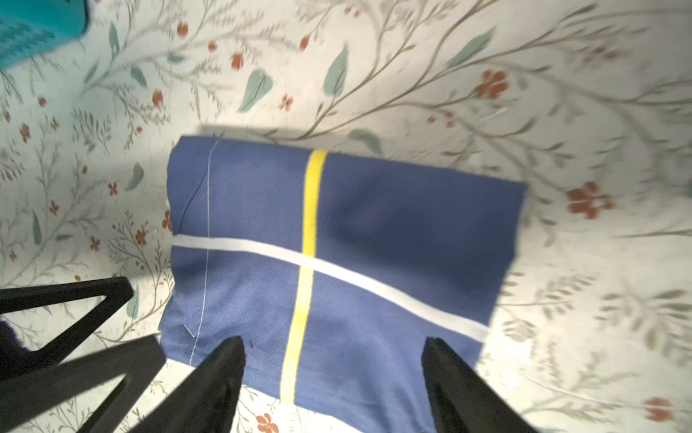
| forward distance from the fingertips along the gripper's axis to the teal basket at <61, 17> | 18.1 cm |
| TCP correction for the teal basket at <61, 17> | left by 23.0 cm; up by 13.4 cm |
